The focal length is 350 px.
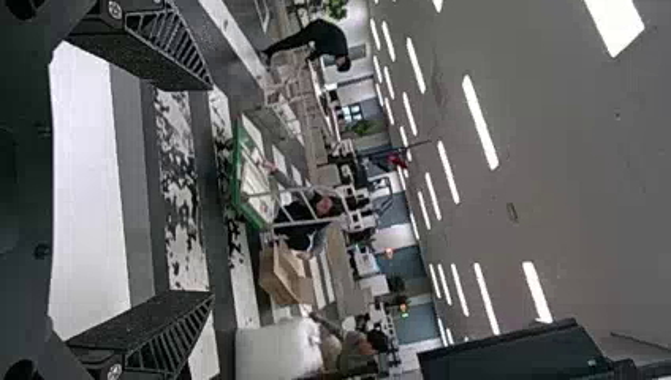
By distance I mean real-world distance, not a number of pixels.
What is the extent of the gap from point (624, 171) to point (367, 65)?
964.8cm

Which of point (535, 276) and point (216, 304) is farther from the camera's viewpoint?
point (535, 276)

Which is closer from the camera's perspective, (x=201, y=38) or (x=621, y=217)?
(x=621, y=217)

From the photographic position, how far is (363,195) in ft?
33.435

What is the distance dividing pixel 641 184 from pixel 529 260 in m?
2.085

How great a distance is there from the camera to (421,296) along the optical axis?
12.876m

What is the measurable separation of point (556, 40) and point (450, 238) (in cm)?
601.8

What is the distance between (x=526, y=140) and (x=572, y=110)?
827mm

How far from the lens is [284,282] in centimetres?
302.6

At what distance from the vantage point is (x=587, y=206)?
8.580 feet

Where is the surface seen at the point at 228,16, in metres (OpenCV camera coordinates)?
(-1.294, -1.984, 3.940)

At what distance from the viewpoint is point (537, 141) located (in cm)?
315.8

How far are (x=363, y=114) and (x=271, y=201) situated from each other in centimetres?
830.2

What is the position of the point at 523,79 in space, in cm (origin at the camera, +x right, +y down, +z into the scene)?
(169.3, -101.1, 317.7)

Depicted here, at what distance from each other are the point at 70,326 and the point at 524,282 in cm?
469.4

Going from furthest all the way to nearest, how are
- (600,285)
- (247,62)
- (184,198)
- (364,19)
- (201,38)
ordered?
(364,19) > (247,62) > (201,38) > (600,285) > (184,198)

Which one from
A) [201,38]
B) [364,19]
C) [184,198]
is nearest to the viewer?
[184,198]

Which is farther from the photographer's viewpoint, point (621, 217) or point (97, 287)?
point (621, 217)

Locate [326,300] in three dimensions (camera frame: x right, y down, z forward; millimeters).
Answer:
(-235, 1857, 5722)

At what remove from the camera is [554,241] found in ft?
10.614

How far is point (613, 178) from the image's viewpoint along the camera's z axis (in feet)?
7.455

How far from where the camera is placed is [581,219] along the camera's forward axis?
107.59 inches

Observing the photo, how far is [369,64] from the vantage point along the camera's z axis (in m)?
10.941
